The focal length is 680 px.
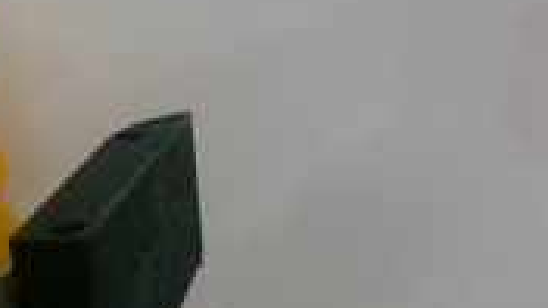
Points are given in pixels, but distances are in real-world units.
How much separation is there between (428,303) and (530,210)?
5.3cm

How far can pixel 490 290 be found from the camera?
8.18 inches

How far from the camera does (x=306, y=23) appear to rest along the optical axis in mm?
266

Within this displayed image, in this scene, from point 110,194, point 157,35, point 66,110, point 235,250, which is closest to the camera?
point 110,194

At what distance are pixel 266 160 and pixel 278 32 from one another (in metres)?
0.058

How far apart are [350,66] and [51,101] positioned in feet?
0.343

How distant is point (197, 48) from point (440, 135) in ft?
0.309

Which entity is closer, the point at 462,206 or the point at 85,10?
the point at 462,206

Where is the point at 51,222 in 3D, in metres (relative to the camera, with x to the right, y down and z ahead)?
(-0.025, 0.008, 0.081)

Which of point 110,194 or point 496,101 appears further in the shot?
point 496,101

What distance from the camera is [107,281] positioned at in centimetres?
8.0

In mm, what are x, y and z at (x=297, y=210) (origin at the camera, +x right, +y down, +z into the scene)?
(8, 18, 221)

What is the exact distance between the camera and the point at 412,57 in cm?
25.9

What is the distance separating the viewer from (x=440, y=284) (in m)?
0.208

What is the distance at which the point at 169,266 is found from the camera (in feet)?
0.327

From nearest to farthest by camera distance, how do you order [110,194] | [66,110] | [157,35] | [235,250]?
1. [110,194]
2. [235,250]
3. [66,110]
4. [157,35]

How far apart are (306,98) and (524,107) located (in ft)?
0.274

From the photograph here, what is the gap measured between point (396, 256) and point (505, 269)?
0.120ft

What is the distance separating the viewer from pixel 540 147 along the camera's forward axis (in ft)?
0.785

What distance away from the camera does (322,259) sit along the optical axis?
211 mm

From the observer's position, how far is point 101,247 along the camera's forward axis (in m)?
0.079

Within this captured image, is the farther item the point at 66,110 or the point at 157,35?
the point at 157,35

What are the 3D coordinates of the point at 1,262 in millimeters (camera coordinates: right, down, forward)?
(-75, 31, 201)
